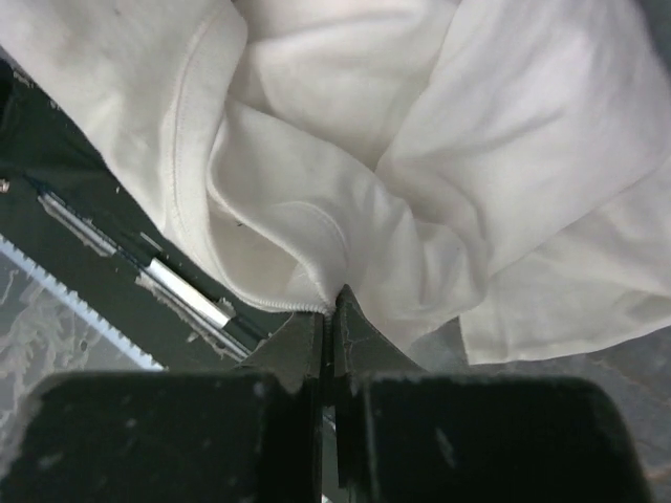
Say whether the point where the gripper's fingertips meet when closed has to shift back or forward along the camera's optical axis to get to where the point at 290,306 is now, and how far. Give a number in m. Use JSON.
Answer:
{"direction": "back", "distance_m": 0.033}

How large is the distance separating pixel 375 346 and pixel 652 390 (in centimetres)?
22.9

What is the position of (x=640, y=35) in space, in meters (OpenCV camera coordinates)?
(0.140, -0.100, 0.186)

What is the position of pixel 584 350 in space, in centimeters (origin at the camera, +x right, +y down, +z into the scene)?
(14.3, 5.6, 23.2)

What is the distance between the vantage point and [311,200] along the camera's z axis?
13.4 cm

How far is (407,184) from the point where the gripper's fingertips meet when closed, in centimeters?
8.3

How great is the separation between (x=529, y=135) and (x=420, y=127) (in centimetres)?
4.9

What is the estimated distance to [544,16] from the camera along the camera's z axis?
6.43 inches

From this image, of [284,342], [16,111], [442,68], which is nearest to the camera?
[284,342]

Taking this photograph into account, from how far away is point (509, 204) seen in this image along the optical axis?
0.202 meters

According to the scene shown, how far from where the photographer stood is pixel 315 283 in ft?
0.381

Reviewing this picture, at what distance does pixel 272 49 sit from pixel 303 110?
0.102 feet

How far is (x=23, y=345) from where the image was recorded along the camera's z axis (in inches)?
12.93

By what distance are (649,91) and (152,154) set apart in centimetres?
21.4

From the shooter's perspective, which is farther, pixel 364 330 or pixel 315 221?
pixel 315 221

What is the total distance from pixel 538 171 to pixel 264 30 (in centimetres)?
14.7

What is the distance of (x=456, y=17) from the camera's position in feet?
0.555

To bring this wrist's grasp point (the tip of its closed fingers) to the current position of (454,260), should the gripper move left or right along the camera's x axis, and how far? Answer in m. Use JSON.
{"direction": "right", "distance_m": 0.059}

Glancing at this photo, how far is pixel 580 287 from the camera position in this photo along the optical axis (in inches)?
9.04

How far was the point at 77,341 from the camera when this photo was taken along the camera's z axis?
0.315 meters

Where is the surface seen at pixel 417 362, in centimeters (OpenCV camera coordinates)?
(5.2, 6.9, 25.9)

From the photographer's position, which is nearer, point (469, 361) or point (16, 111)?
point (469, 361)

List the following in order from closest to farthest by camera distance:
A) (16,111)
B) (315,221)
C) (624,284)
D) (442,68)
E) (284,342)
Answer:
(284,342) → (315,221) → (442,68) → (624,284) → (16,111)

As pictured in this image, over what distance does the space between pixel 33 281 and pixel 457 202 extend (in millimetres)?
320

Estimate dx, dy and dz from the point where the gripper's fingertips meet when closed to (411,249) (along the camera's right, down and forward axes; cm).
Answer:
(3.4, -1.8, 2.6)

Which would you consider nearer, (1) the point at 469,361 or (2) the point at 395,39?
(2) the point at 395,39

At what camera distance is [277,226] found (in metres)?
0.122
